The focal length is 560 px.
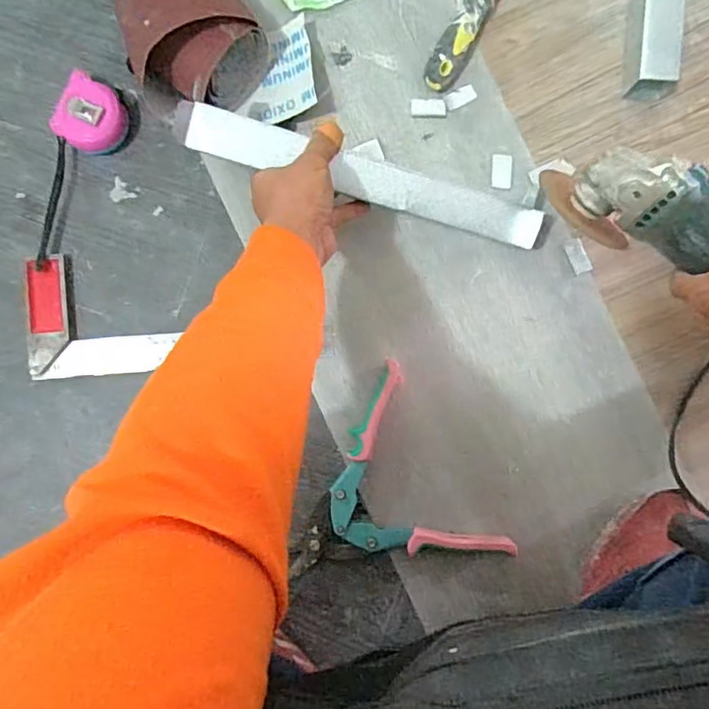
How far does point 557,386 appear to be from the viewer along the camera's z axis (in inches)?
22.38

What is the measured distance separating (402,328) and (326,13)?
328 millimetres

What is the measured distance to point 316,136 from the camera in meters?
0.48

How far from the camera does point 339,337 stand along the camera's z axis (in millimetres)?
571

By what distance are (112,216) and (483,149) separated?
0.38 meters

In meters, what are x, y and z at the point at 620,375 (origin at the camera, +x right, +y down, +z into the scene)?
(0.267, 0.021, 0.572)

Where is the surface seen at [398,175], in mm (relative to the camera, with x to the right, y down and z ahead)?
(39, -160, 506)

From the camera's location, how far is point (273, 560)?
22.6cm

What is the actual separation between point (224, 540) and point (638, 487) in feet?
1.57

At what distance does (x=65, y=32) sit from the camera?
0.57 m

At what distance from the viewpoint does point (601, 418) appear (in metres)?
0.57

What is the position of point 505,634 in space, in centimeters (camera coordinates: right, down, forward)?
(5.3, 9.8, 19.7)

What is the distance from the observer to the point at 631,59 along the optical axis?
57.5 cm

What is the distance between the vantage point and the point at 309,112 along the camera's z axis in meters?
0.56

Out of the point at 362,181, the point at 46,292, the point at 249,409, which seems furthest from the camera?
the point at 46,292

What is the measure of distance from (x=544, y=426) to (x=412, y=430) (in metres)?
0.13

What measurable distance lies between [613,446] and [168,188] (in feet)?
1.69

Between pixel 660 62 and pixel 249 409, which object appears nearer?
pixel 249 409

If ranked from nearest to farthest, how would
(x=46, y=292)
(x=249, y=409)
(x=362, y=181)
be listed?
1. (x=249, y=409)
2. (x=362, y=181)
3. (x=46, y=292)

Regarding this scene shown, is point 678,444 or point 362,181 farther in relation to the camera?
point 678,444

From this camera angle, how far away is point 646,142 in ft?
1.88

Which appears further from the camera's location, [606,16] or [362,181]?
[606,16]

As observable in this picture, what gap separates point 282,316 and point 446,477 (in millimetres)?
311
